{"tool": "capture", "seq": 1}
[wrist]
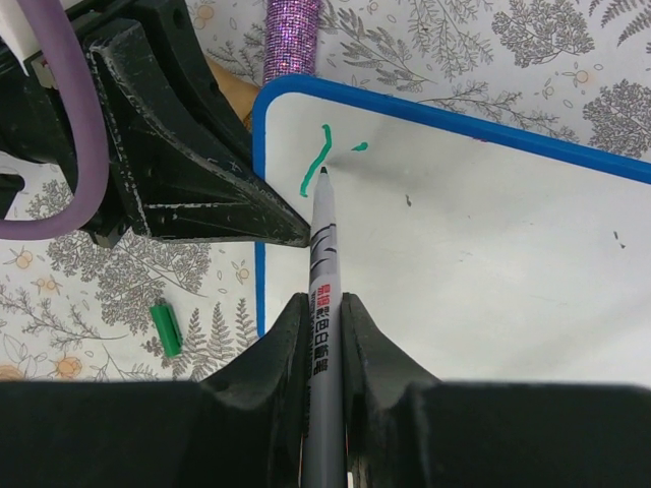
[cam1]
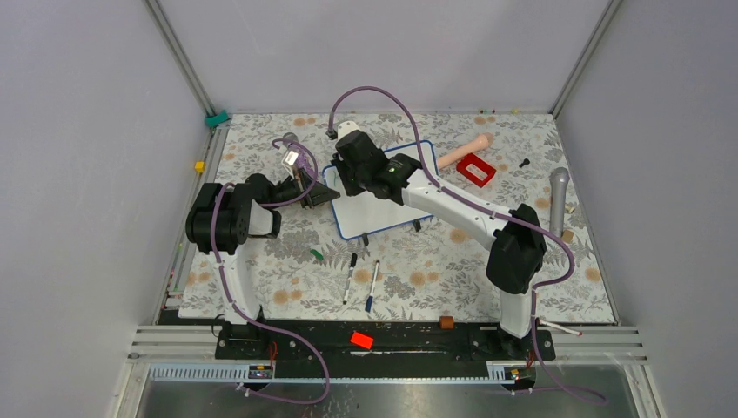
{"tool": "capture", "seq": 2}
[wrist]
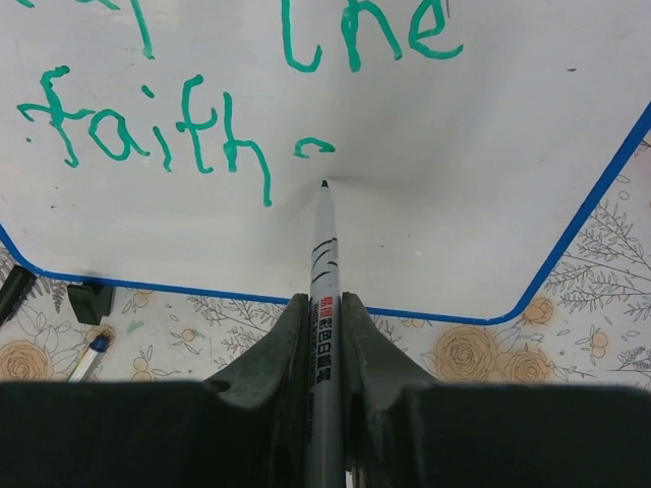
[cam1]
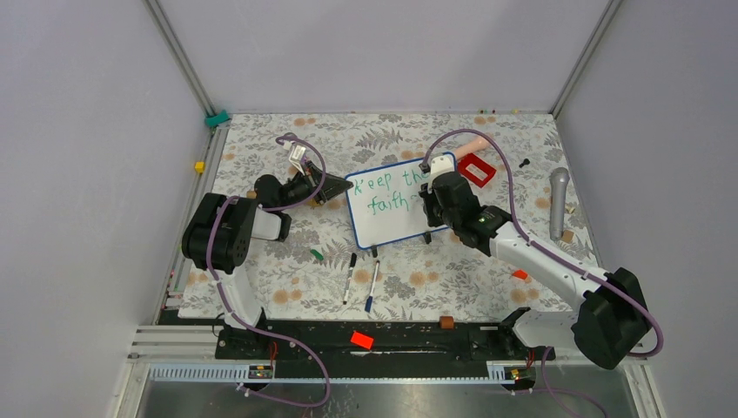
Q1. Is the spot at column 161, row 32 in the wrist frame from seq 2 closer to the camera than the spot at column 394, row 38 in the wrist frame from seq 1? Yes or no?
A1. Yes

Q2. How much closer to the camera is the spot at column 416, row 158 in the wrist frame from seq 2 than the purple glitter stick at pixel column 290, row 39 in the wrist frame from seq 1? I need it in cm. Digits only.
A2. 11.8

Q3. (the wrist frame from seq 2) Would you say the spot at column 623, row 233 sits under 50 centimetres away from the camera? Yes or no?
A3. Yes

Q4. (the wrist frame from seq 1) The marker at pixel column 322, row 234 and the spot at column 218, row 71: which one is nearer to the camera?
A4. marker at pixel column 322, row 234

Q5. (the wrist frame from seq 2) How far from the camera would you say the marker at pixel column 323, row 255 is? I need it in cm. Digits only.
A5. 15.6

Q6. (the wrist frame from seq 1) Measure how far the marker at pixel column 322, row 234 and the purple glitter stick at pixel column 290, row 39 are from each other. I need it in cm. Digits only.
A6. 20.8

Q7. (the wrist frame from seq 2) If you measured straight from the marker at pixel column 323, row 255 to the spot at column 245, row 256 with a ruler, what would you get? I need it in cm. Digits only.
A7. 9.6

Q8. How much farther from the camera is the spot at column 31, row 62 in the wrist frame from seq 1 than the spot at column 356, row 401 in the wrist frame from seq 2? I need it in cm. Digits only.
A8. 7.4

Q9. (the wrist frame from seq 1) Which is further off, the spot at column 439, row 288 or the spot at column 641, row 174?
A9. spot at column 439, row 288

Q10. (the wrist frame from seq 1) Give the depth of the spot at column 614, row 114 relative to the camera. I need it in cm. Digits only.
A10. 32.3

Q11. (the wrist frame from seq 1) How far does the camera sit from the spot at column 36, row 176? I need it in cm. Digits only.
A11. 35.1

